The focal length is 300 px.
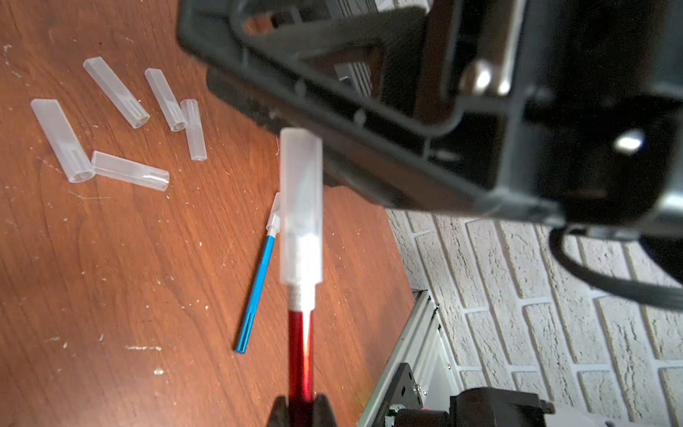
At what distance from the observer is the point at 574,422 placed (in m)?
0.262

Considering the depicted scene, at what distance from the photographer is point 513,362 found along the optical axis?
23.59 inches

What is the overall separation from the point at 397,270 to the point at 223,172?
0.362 meters

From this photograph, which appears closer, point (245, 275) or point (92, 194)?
point (92, 194)

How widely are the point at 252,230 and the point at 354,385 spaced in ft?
0.648

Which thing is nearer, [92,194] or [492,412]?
[92,194]

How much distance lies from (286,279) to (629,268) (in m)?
0.602

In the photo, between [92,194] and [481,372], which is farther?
[481,372]

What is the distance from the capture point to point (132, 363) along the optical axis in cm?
14.3

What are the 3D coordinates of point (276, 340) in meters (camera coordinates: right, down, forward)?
(-0.055, 0.099, 0.237)

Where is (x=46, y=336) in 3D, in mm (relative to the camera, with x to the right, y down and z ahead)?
(-135, 52, 117)

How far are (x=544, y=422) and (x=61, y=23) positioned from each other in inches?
17.37

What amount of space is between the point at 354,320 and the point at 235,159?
22.1 cm

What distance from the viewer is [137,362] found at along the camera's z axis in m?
0.146

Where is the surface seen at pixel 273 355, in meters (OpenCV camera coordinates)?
(-0.056, 0.108, 0.230)

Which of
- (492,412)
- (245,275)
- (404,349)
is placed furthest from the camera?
(404,349)

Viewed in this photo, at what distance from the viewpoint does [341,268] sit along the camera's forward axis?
36.3 centimetres

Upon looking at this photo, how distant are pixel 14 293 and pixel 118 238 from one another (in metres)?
0.051

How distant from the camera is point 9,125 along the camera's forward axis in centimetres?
12.8

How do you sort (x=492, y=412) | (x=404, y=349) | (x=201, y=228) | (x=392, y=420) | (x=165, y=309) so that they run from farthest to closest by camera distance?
(x=404, y=349) > (x=392, y=420) > (x=492, y=412) > (x=201, y=228) > (x=165, y=309)

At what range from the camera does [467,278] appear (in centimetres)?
58.4

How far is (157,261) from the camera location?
6.73 inches

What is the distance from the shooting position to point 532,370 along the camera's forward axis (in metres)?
0.590
